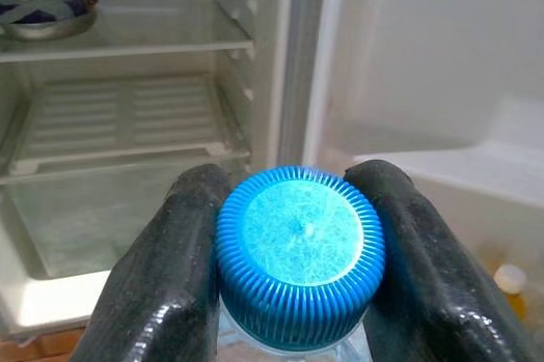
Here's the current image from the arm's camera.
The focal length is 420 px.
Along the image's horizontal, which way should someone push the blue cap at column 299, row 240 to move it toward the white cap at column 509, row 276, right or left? right
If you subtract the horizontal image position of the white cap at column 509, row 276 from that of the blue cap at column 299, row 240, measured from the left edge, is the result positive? no
